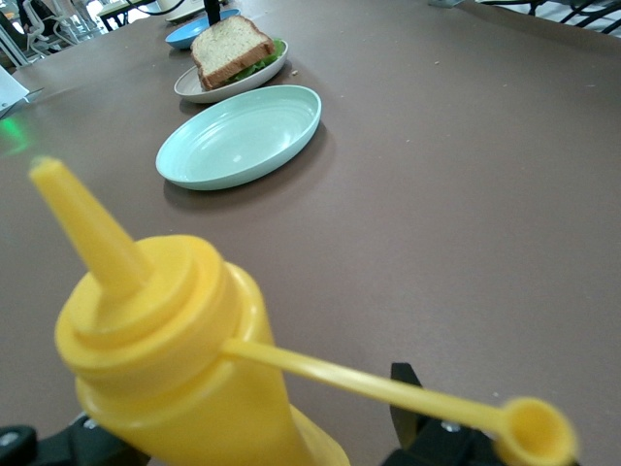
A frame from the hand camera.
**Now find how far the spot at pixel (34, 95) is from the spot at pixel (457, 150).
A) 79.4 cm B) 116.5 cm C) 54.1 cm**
B

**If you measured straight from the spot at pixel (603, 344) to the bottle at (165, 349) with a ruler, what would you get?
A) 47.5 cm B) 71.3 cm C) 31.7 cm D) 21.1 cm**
D

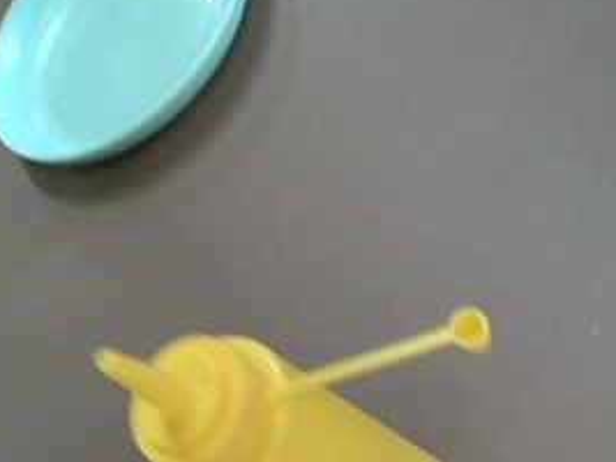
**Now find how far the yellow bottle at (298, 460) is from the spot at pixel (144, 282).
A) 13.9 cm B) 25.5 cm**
B

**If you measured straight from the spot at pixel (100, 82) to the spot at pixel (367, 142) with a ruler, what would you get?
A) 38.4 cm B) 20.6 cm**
B

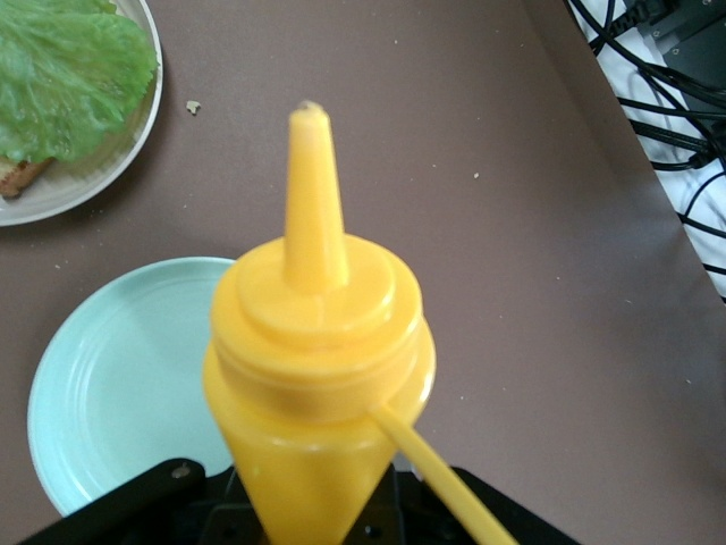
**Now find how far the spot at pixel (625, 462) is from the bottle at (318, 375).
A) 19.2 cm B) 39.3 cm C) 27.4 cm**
B

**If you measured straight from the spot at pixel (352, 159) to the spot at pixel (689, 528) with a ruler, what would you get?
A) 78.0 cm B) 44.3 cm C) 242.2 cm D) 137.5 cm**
B

